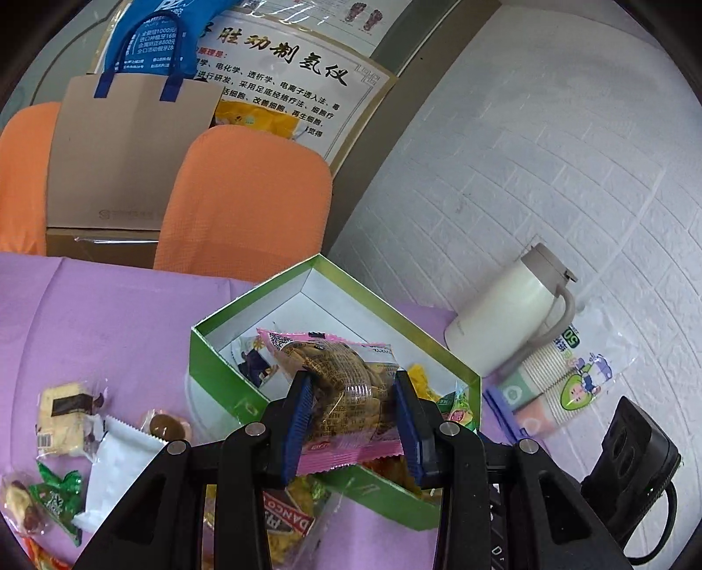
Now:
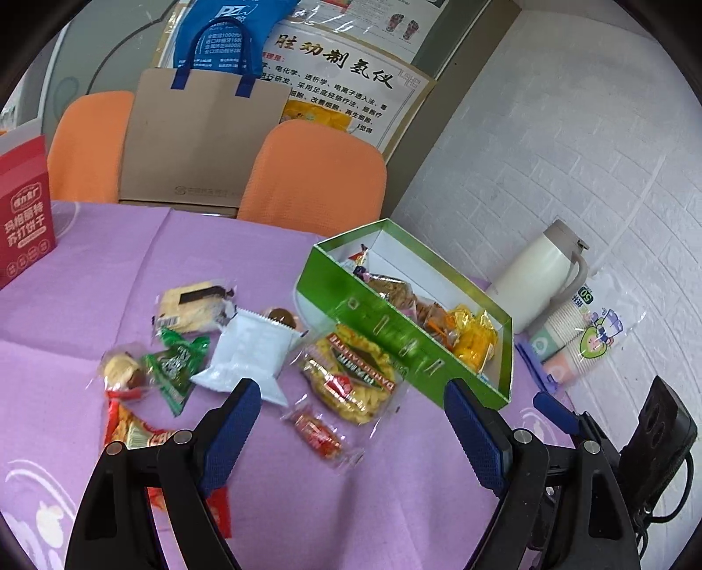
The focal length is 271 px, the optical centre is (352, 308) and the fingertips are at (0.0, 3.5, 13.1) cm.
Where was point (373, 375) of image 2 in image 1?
[280, 513]
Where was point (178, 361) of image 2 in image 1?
[55, 505]
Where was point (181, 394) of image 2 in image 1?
[72, 534]
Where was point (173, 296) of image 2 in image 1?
[48, 400]
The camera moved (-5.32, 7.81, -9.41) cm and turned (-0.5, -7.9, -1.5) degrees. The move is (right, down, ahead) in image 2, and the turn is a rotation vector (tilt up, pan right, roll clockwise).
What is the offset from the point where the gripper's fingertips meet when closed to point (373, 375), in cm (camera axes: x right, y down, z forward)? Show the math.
Same point in image 1: (280, 513)
Lens distortion: too large to triangulate
Depth ~ 24.6 cm
Right of the camera ~ 2.0 cm
Down from the camera ~ 6.2 cm
From the fingertips = (right, down, depth) - fingertips = (2.0, 6.2, 24.6) - (0.0, 3.5, 13.1) = (2.0, 2.7, 11.5) cm
If I closed now, would that point be between the fingertips? no
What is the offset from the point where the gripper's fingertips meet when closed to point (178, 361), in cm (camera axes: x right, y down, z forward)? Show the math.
Same point in image 1: (55, 505)
Lens distortion: too large to triangulate
Depth ~ 16.6 cm
Right of the camera ~ -12.7 cm
Down from the camera ~ 3.9 cm
From the fingertips = (right, down, depth) - fingertips = (-12.7, 3.9, 16.6) - (0.0, 3.5, 13.1) = (-12.7, 0.4, 3.5) cm
If I closed now, would that point be between the fingertips? no
